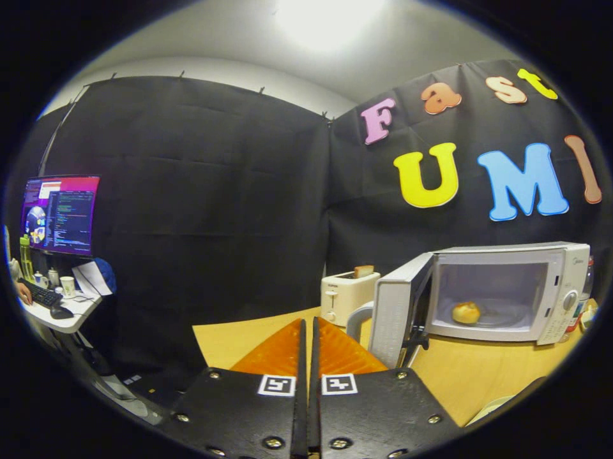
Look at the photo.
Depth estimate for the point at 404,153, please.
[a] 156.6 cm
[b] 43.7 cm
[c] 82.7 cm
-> c
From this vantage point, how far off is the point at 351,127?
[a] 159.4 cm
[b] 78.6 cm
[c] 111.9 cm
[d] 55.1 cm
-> c
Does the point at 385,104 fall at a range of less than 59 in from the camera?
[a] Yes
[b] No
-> a
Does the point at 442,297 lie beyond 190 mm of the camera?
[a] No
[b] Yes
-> b
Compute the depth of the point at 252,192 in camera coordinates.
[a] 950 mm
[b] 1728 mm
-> a
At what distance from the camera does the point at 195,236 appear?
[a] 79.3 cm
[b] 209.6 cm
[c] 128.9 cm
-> a
